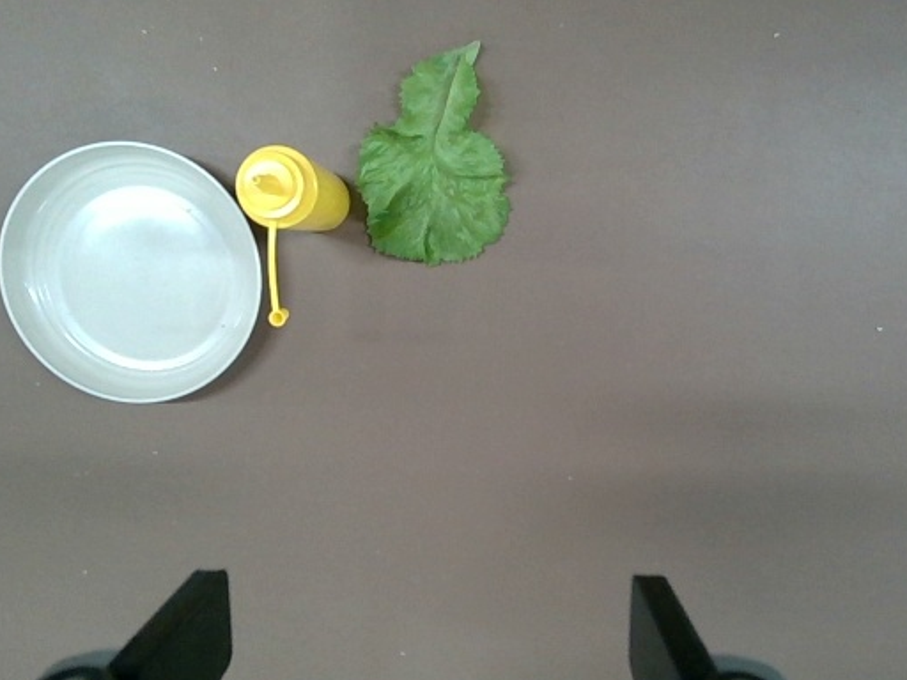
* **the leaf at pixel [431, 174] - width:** 10.5 centimeters
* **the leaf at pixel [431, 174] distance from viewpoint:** 52.3 centimeters
